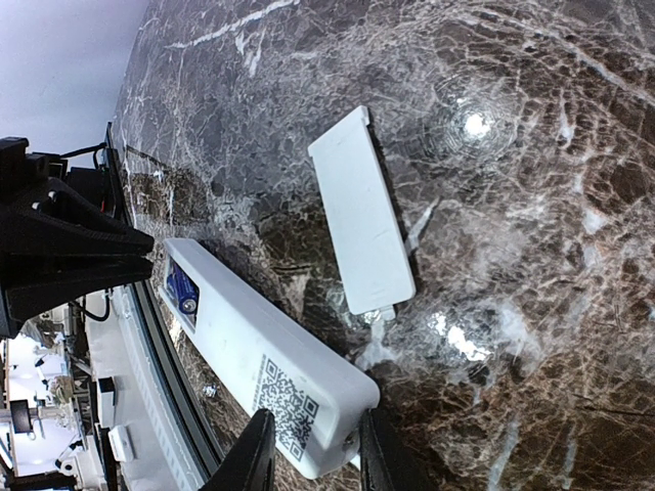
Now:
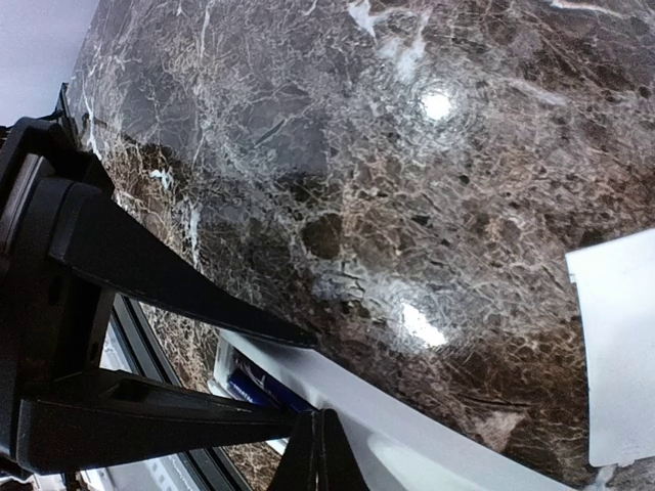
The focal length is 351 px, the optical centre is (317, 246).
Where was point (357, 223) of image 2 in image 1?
[231, 168]
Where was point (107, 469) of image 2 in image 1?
[130, 438]
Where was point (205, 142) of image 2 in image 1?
[177, 144]
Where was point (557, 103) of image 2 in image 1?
[312, 57]
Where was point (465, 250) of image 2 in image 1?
[270, 165]
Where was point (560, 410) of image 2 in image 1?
[328, 266]
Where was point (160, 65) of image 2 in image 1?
[160, 99]
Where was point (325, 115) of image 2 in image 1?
[222, 109]
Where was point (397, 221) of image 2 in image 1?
[245, 160]
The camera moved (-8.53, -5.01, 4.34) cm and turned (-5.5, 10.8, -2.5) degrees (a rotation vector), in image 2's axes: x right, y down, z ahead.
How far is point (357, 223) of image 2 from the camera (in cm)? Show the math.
Same point in image 1: (231, 168)
Lens distortion: small
Corrected for the turn = (231, 168) rotated by (5.5, -10.8, 2.5) degrees = (158, 119)
Disparity in x = 158 - 357 = -199 px
Pixels from centre = 158 - 317 = -159 px
Depth = (focal length * move right - pixels from centre * move ahead) / disparity = (351 * (-8.53) - (-159) * 4.34) / (-199) = (-2994.03 - (-690.06)) / (-199) = -2303.97 / (-199) = 11.6 cm
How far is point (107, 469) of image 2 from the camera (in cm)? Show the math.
Same point in image 1: (130, 438)
Lens distortion: too large to triangulate
Estimated depth ~ 30.8 cm
